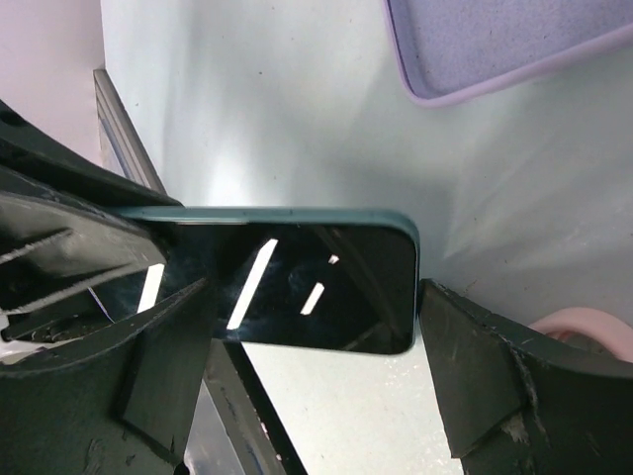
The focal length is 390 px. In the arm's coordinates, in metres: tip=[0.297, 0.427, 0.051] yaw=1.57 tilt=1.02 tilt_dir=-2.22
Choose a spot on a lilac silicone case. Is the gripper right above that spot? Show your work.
Lilac silicone case: at (462, 49)
Spot straight below the gripper: (315, 274)
Error right in the picture ≈ 0.033 m
Error up in the picture ≈ 0.078 m
Picture right, in the arm's axes = (cos(yaw), sin(yaw)) = (cos(1.57), sin(1.57)) = (0.001, 1.000)
Picture up, in the arm's axes = (-sin(yaw), cos(yaw)) = (-1.000, 0.001)
Move = error right × picture right + error up × picture up = 0.033 × (0.001, 1.000) + 0.078 × (-1.000, 0.001) = (-0.078, 0.033) m
New position = tip + move = (0.297, 0.427) + (-0.078, 0.033) = (0.219, 0.460) m
Length of the move = √((-0.078)² + 0.033²) = 0.085 m
Lined up (within 0.02 m)? 0.085 ≥ 0.02, so no
